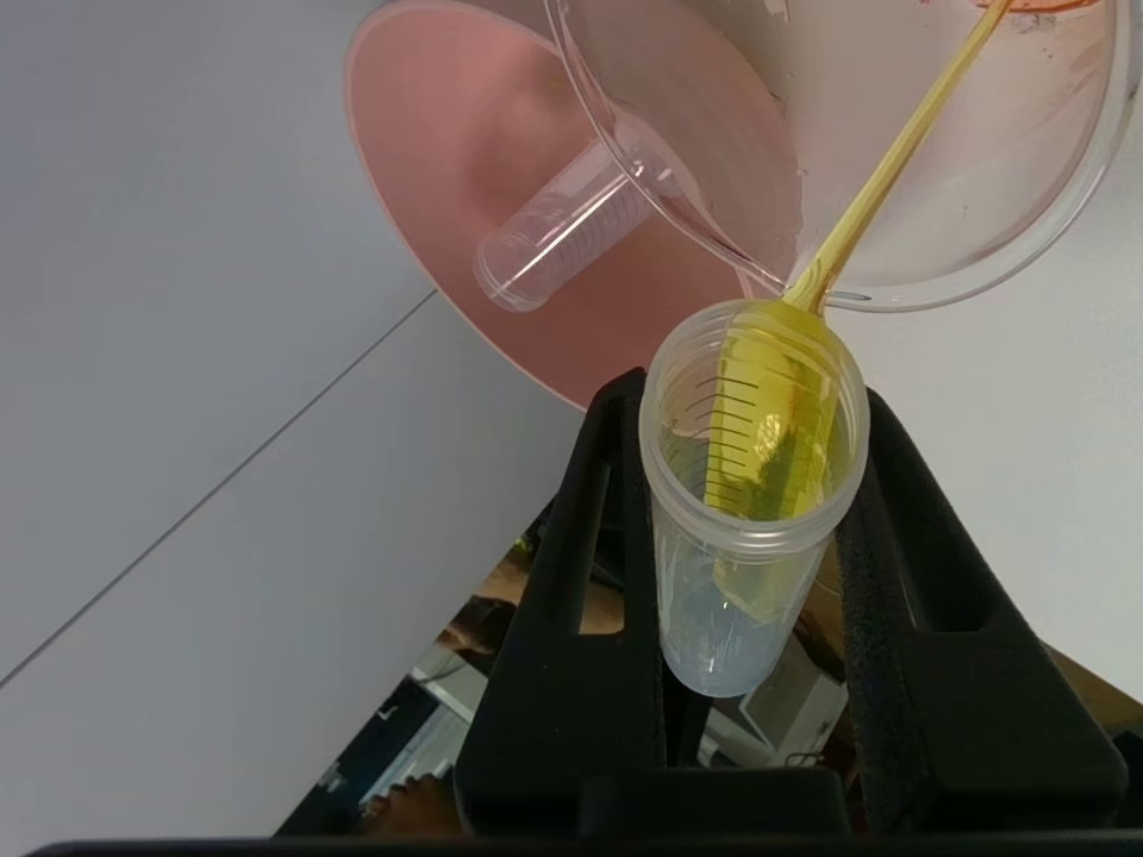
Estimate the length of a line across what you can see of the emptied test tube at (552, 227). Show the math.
Physical span ~ 2.8 cm
Edge pixels: (530, 201), (585, 266)
Span in the image = sqrt((585 - 530)**2 + (266 - 201)**2) = 85 px
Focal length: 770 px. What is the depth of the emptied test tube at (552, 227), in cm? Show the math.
Depth = focal length * physical span / span in the image = 770 * 2.8 / 85 = 25.4 cm
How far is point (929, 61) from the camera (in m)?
0.200
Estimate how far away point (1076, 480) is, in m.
0.280
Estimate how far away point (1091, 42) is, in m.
0.175
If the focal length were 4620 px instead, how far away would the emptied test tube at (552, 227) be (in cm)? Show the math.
Depth = focal length * physical span / span in the image = 4620 * 2.8 / 85 = 152.2 cm
